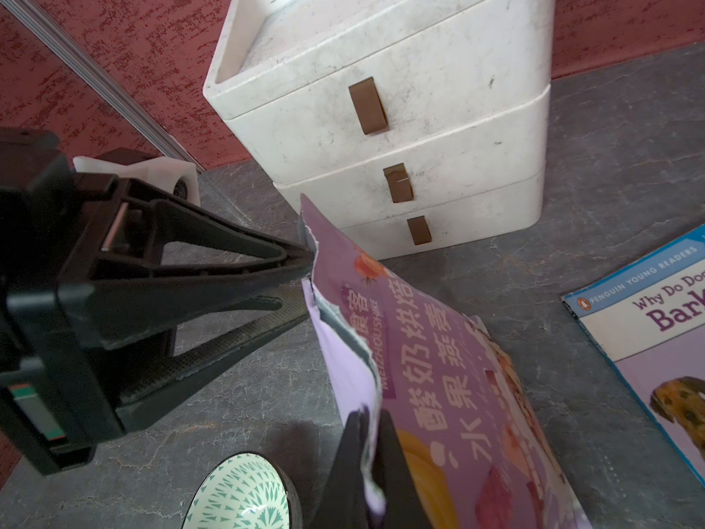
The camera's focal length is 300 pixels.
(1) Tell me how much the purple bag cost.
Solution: I can't tell its price from the photo.
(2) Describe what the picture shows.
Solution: Black gripper fingers hold the top edge of a purple snack bag over a dark grey surface, with a white three-drawer organizer, a patterned green and white dish and a children's book around it.
(3) What's the 3D distance the bowl at pixel (240, 498) to the drawer box at pixel (450, 91) (inches)? Use a full sentence.
Solution: The distance of the bowl at pixel (240, 498) from the drawer box at pixel (450, 91) is about 15.6 in.
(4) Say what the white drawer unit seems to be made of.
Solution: It seems to be made of plastic, with brown pull tabs that look like leather.
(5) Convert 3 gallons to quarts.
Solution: 12 quarts
(6) What's the depth to the surface at (113, 412) (inches)? Use a full sentence.
Solution: As far as I can tell, the surface at (113, 412) is 4.1 in from the camera.
